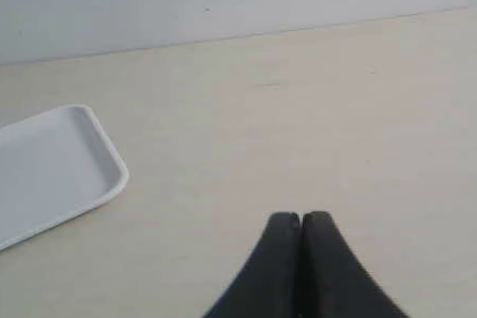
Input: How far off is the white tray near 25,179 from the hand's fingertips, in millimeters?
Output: 433
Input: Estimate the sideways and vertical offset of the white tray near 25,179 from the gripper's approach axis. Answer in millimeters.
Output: left: 240; down: 156
